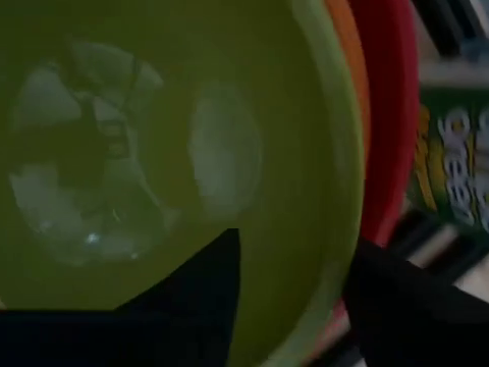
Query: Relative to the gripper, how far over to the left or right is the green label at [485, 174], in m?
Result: 0.097 m to the right
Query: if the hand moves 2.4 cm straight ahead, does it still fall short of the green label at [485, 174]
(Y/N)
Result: Y
